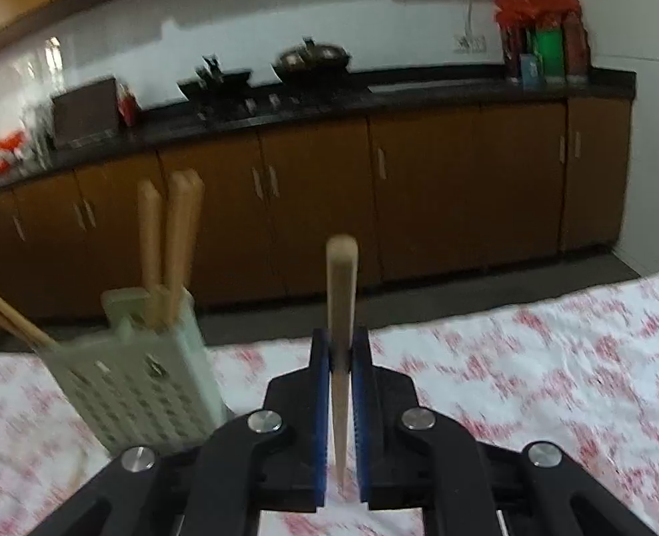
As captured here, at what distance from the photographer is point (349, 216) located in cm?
149.7

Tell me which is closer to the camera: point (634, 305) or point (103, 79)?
point (634, 305)

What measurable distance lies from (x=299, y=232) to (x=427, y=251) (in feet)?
1.65

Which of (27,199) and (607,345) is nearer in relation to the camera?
(607,345)

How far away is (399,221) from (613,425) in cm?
127.1

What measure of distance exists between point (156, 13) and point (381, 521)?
211.7 centimetres

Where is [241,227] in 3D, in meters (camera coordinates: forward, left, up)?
(1.498, 0.329, 0.149)

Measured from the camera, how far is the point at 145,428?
31.0 cm

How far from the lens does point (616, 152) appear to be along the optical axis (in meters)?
1.40

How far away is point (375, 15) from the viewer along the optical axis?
1.64m

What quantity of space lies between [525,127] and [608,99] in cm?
44.0

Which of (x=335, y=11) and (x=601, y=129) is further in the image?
(x=335, y=11)

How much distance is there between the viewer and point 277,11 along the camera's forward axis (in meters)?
1.62

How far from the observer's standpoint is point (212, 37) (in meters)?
1.65

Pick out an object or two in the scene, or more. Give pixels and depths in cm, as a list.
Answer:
- pale green perforated holder (141, 380): 28.2 cm

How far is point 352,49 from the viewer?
1.71m

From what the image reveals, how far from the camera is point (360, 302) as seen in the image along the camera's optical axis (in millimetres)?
1642

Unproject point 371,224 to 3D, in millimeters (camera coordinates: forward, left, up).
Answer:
(1514, -155, 161)
